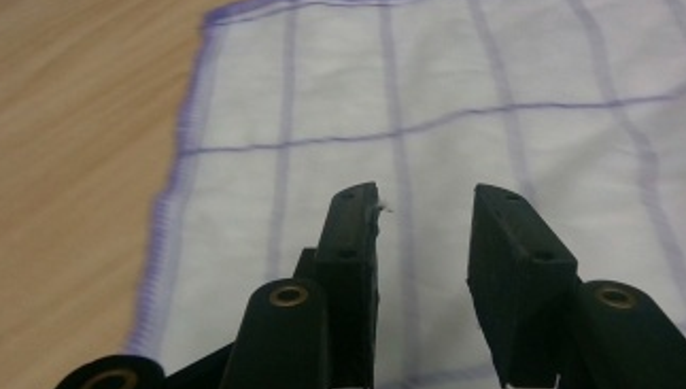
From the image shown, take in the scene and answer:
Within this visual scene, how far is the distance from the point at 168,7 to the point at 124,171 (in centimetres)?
11.0

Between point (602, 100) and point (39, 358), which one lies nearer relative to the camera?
point (39, 358)

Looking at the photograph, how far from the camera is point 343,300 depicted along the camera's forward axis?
0.077 meters

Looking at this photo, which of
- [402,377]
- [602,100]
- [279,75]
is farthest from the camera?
[279,75]

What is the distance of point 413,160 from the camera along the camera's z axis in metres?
0.176

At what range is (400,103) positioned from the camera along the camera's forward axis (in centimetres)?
19.4

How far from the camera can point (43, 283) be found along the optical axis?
169mm

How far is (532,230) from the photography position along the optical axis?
0.259ft

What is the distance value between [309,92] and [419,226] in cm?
8.3

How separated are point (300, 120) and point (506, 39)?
10.2 centimetres

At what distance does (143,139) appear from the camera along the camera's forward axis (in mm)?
203

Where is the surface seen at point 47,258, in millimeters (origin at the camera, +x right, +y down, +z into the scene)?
(-106, 23, 175)

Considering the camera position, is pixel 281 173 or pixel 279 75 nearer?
pixel 281 173

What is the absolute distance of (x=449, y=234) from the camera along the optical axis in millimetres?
155

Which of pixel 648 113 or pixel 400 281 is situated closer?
pixel 400 281

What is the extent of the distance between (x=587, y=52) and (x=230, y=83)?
0.160 m

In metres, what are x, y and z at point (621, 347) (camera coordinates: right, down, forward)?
(0.035, 0.019, 0.055)

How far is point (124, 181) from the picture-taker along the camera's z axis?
19.1cm

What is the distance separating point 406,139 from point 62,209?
0.447 feet

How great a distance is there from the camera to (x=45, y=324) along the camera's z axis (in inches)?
6.29

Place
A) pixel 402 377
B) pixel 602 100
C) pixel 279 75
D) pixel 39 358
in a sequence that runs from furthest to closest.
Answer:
pixel 279 75, pixel 602 100, pixel 39 358, pixel 402 377

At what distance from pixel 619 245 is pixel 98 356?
6.70 inches

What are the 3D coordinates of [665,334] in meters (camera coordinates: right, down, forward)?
(0.043, 0.019, 0.057)
